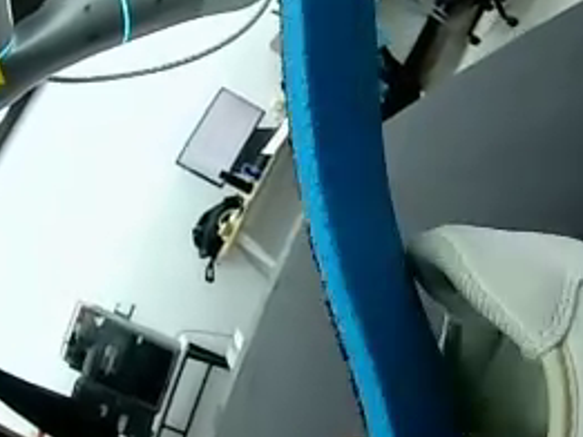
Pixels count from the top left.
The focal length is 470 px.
(1) Depth to the spot at pixel (126,175), please. A rough figure will do. Tell me briefly.
Solution: 3.0 metres, roughly.
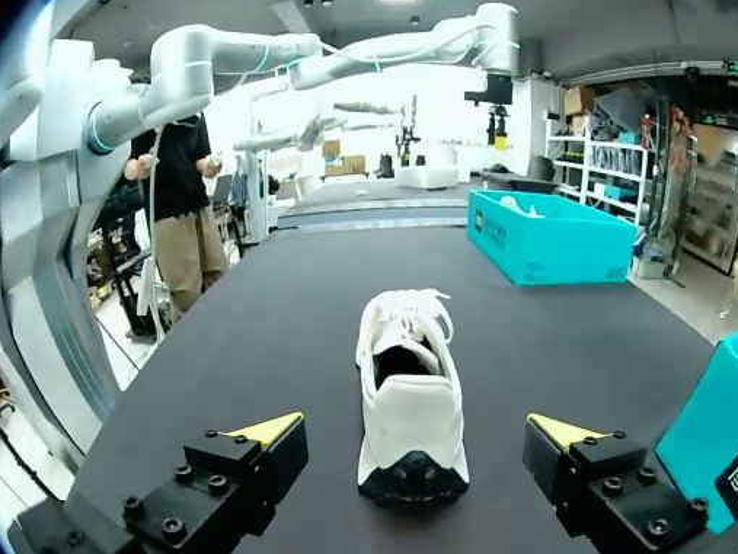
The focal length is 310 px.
(2) Depth to the spot at pixel (625,199), please. A rough figure will do. Tell me briefly.
Solution: 2.6 metres, roughly.
